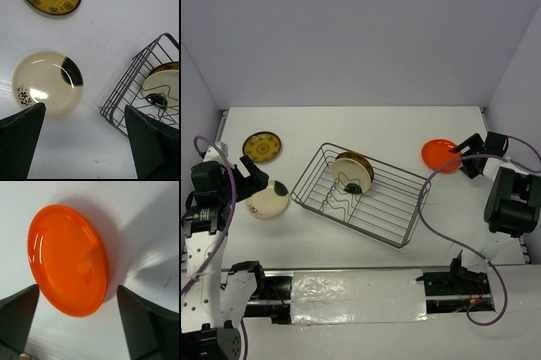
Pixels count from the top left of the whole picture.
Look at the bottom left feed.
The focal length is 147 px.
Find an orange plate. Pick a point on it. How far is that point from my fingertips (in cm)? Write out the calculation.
Where the fingertips would meet: pixel (77, 288), depth ≈ 14.9 cm
Orange plate: pixel (68, 259), depth ≈ 20.7 cm
Forward = object depth - fingertip depth = 20.7 - 14.9 = 5.8 cm
Right of the fingertips ≈ -1.4 cm
Down from the fingertips ≈ -3.3 cm
Total distance = √(forward² + right² + down²) = √(5.8² + (-1.4)² + (-3.3)²) = 6.8 cm
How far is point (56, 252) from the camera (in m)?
0.22
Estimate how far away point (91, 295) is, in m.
0.20
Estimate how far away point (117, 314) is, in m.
0.19
